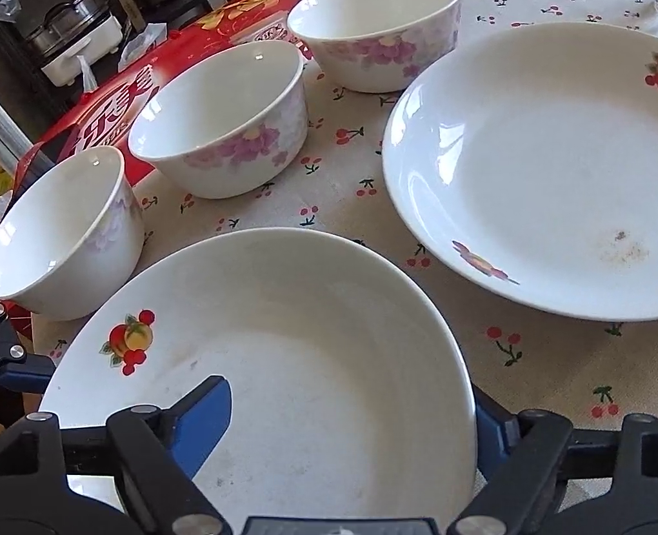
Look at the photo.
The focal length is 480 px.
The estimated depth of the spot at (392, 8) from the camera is 287 mm.
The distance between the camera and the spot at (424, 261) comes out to 201 mm.
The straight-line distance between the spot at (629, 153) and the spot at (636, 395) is 122 mm.
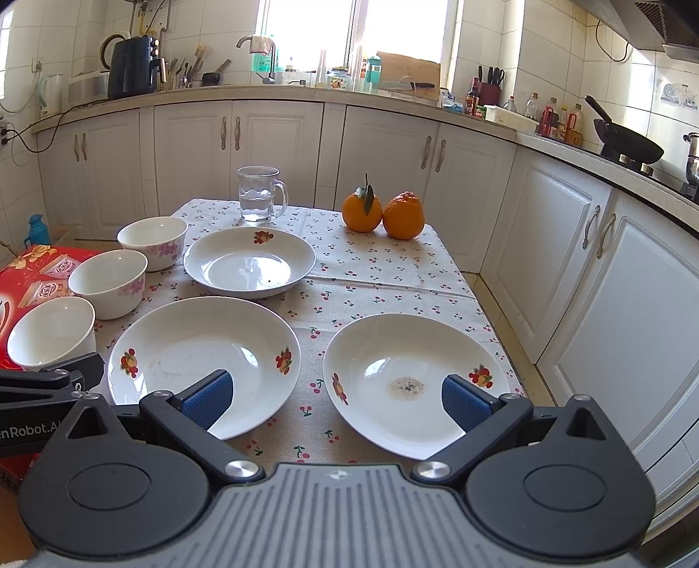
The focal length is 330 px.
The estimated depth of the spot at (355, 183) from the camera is 1291 mm.
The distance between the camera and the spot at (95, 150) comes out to 1121 mm.
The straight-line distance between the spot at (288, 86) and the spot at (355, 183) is 490 mm.
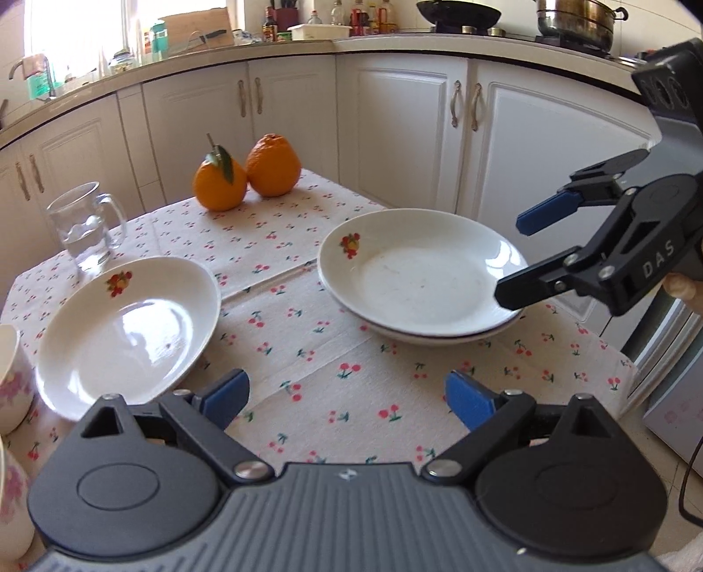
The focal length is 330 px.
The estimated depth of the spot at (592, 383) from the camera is 198 mm.
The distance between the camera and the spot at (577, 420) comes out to 72 mm.
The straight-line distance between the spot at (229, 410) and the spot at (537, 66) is 880 mm.
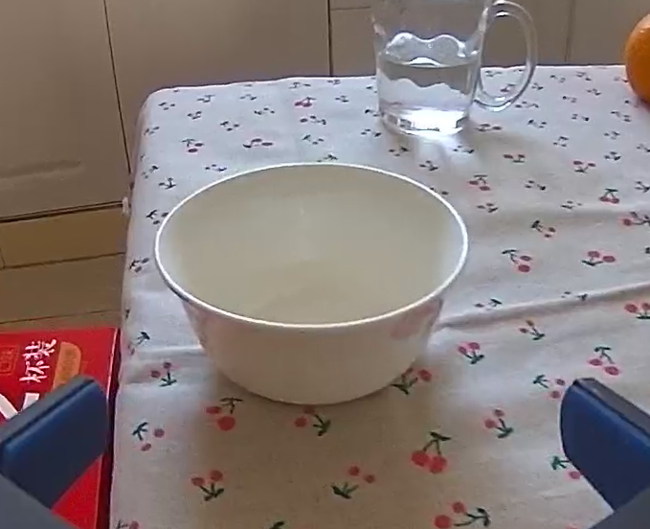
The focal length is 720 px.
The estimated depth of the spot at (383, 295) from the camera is 298 mm.
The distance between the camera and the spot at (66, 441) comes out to 117 mm.
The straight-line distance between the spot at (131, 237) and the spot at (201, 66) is 865 mm.
